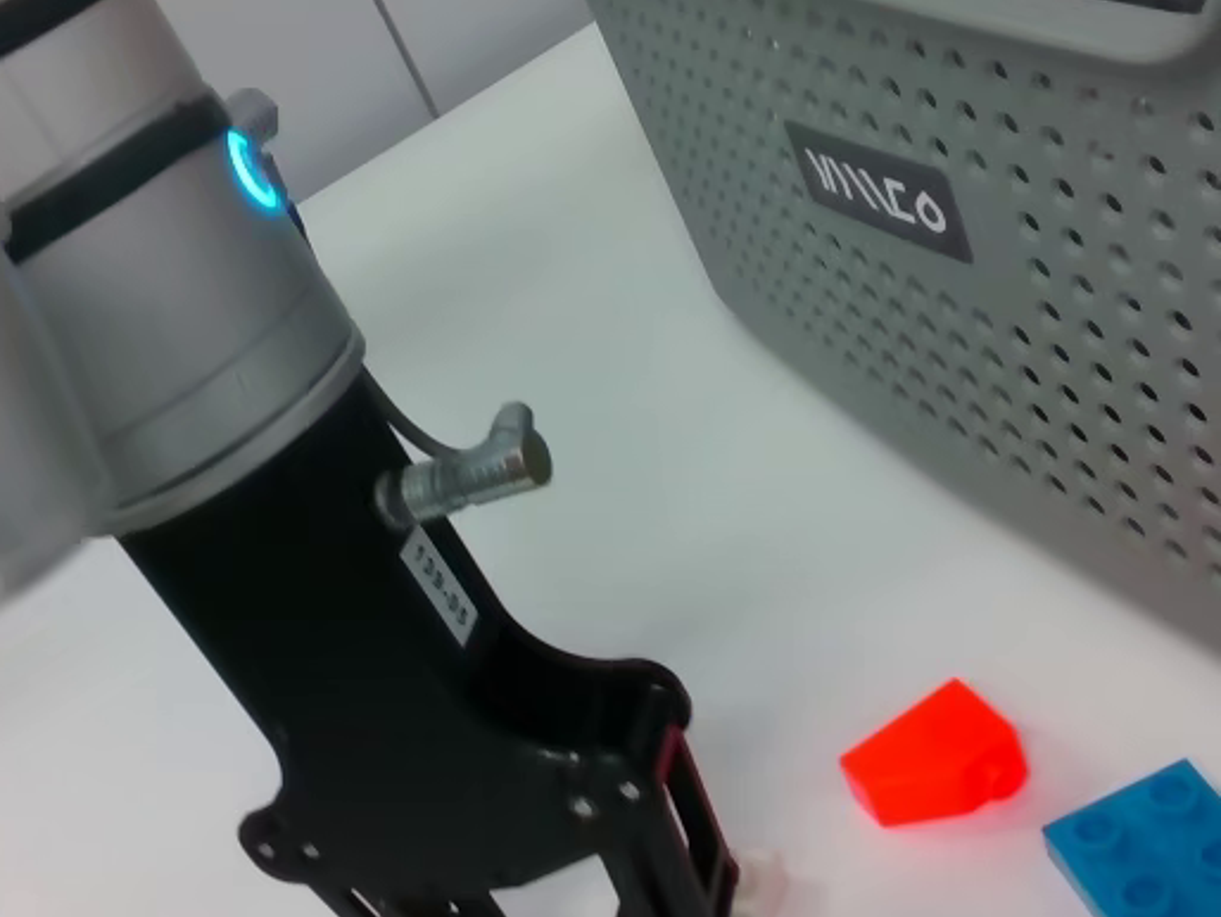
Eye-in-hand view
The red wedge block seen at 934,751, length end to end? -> about 34 millimetres
